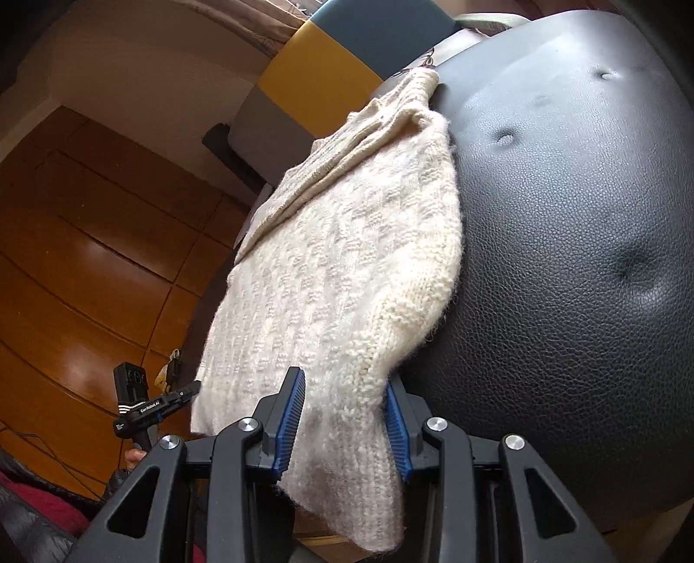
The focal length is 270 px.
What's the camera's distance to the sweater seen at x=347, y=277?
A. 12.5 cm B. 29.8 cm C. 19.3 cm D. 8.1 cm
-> C. 19.3 cm
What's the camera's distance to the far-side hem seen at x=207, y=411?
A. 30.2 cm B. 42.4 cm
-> A. 30.2 cm
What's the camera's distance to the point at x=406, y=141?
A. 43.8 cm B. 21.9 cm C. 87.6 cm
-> B. 21.9 cm
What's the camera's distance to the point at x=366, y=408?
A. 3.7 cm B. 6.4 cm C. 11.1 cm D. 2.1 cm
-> C. 11.1 cm
